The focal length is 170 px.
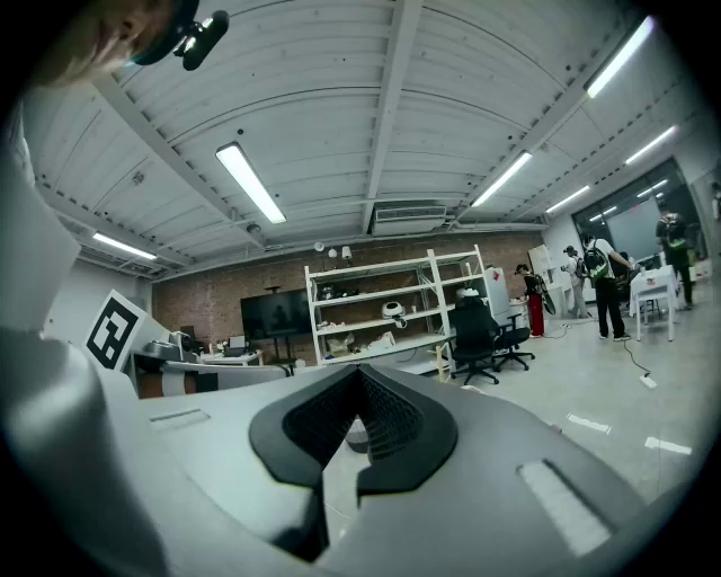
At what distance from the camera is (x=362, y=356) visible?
229.8 cm

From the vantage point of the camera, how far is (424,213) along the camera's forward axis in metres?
2.673

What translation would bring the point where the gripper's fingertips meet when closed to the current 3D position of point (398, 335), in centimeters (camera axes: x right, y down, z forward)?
(67.9, 92.2, 286.2)

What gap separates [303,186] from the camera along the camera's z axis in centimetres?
198.2

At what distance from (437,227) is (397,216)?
4.070 ft

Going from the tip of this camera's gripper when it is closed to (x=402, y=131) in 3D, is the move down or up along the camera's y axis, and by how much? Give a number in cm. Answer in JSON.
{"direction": "up", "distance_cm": 160.8}

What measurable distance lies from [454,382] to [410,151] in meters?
3.002

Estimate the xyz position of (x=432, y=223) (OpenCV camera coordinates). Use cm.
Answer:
(133.1, -108.5, 297.5)

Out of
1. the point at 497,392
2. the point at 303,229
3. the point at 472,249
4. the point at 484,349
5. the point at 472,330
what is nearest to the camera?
the point at 497,392

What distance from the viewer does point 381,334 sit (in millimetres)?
2955

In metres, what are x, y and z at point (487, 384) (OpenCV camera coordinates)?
(1.574, 1.292, 1.648)

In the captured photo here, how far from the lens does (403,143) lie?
1.561 meters

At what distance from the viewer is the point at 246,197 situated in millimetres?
1890

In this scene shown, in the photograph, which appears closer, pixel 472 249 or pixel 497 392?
pixel 497 392

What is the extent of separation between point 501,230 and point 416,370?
4079 mm

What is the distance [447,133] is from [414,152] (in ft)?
1.484

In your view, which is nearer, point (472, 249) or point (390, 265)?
point (390, 265)

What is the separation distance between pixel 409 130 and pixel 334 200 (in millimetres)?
1377

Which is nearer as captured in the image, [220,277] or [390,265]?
[390,265]

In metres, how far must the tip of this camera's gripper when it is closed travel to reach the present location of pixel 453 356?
2.355

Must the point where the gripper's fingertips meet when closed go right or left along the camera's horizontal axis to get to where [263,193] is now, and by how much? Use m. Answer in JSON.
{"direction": "left", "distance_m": 1.002}

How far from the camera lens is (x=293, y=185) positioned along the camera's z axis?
6.286 ft

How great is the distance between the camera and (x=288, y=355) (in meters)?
2.511

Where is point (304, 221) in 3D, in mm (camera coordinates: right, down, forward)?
(-984, -1049, 2808)

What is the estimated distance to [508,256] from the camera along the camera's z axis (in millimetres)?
3535

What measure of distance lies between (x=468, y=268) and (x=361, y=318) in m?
2.080

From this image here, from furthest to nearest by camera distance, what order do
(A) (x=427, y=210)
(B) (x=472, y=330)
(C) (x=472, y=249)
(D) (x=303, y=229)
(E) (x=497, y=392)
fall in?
(C) (x=472, y=249)
(D) (x=303, y=229)
(A) (x=427, y=210)
(B) (x=472, y=330)
(E) (x=497, y=392)
